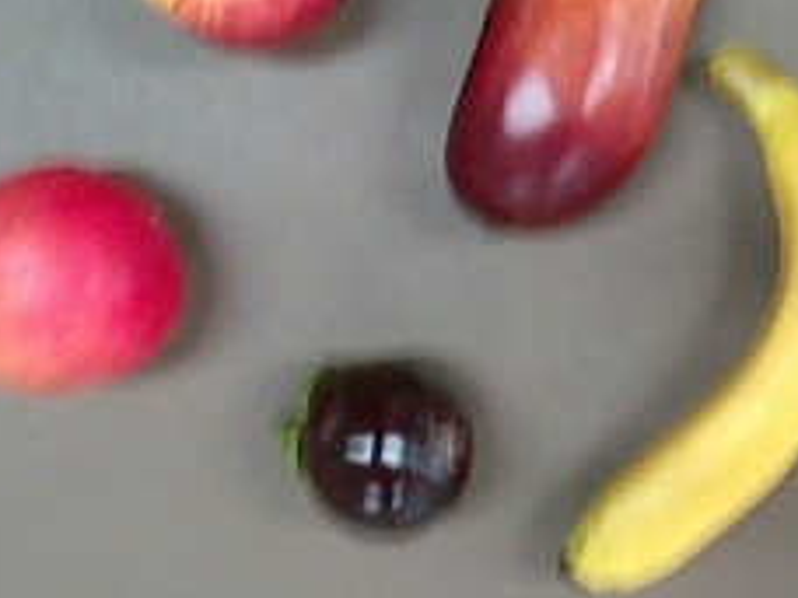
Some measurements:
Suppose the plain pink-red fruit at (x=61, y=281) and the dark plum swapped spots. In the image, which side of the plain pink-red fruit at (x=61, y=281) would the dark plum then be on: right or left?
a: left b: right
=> a
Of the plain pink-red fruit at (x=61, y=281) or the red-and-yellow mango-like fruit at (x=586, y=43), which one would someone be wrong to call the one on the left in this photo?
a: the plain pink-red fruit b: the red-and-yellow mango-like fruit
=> b
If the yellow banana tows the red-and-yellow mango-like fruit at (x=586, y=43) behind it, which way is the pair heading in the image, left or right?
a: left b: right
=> b
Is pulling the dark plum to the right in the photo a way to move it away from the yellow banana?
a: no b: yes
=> a
